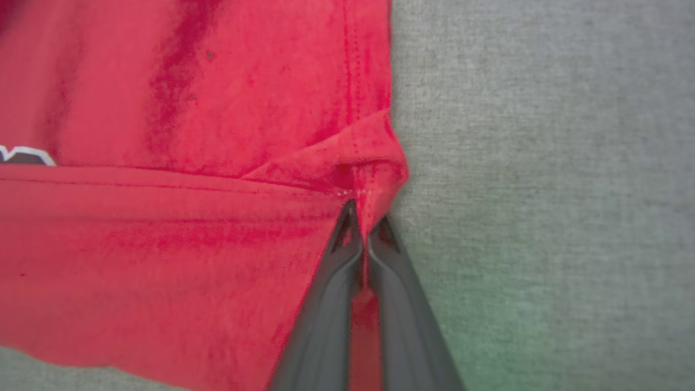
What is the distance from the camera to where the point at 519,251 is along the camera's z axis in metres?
0.094

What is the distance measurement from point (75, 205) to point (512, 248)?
161 mm

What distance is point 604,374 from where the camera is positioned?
0.086m

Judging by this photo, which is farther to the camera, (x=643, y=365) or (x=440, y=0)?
(x=440, y=0)

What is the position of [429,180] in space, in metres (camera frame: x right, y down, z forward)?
(0.028, -0.005, 0.101)

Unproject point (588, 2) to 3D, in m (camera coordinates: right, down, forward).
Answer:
(0.093, -0.075, 0.105)

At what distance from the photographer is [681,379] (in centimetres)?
8.2

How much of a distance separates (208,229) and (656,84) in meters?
0.169

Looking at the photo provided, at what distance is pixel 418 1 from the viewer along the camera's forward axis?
0.115 m

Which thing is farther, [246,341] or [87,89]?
[87,89]

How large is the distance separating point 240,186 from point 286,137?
24mm

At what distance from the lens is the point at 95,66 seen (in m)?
0.131

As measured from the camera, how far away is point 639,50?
3.89 inches

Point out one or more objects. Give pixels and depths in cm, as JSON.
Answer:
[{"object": "garment", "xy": [187, 85], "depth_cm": 12.1}]

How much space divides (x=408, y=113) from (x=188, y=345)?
0.374ft

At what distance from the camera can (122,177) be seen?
116mm

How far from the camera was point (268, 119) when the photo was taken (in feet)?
0.371
